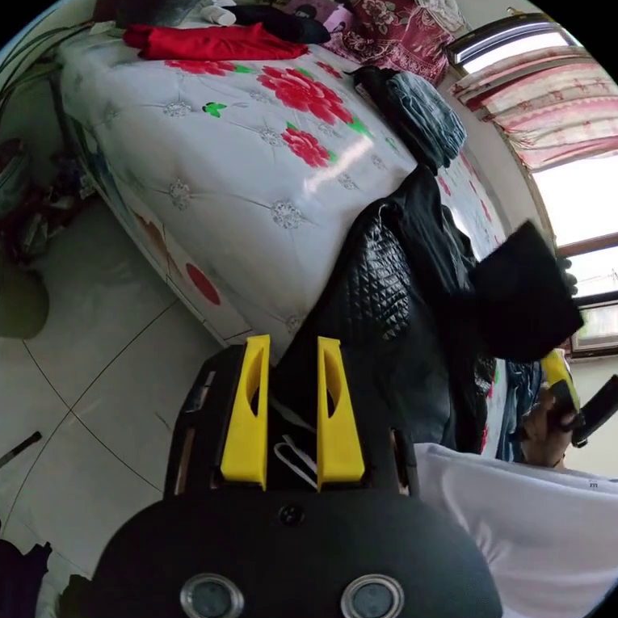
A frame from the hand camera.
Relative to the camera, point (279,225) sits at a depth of 0.226 m.
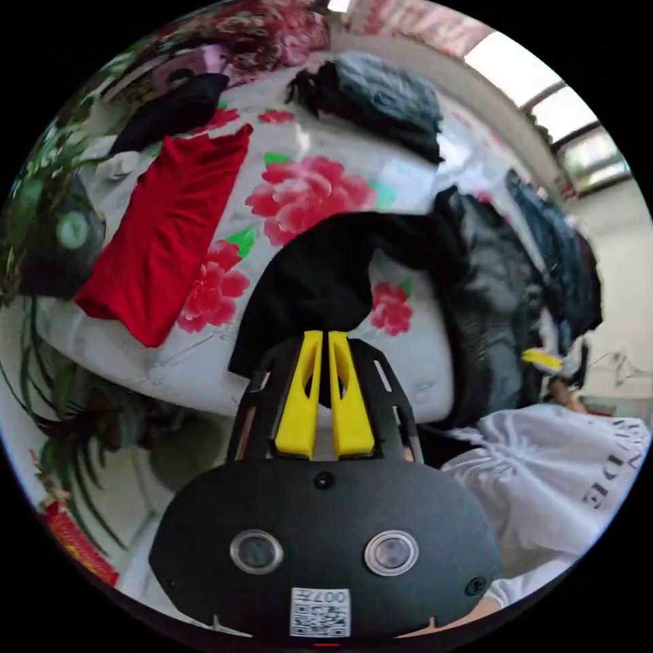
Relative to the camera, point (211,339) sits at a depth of 0.224 m.
